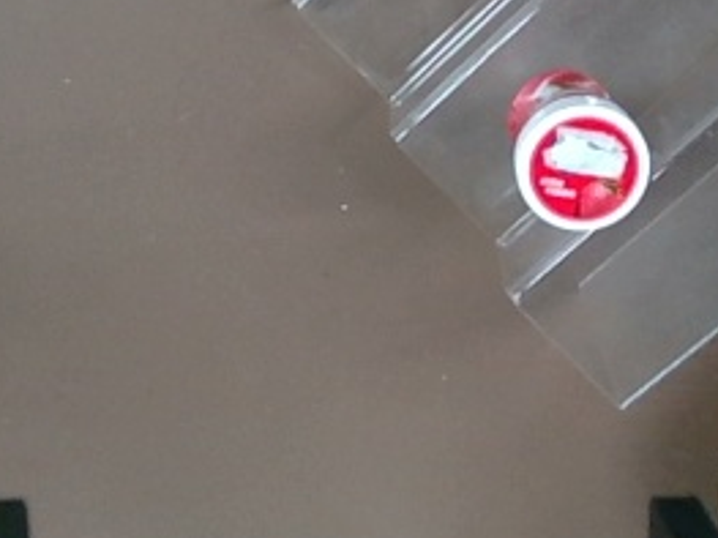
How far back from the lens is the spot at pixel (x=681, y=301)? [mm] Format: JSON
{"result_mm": 592}
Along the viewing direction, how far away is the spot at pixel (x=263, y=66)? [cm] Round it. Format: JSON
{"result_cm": 60}
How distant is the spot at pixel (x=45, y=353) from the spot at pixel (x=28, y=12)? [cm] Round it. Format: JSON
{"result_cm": 21}
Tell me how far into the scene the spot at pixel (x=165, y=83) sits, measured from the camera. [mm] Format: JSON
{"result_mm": 603}
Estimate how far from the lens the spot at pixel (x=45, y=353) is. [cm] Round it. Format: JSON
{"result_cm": 67}
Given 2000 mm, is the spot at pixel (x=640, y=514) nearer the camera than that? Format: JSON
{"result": true}
